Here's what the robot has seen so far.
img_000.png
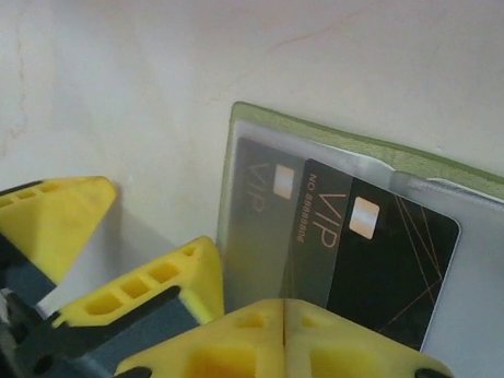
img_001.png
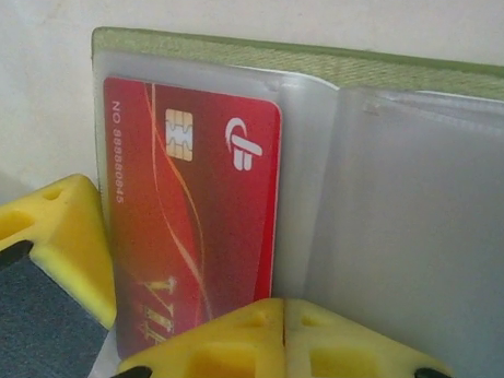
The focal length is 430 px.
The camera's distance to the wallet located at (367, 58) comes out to 3.1 in.
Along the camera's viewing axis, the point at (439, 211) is 3.0 in out.
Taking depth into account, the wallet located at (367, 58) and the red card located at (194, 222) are 2.1 in apart.
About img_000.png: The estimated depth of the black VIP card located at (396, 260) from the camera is 5.1 in.
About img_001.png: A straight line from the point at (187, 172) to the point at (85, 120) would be 2.1 in long.
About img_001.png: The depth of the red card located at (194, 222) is 4.0 in.
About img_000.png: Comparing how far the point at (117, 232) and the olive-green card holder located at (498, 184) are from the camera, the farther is the point at (117, 232).
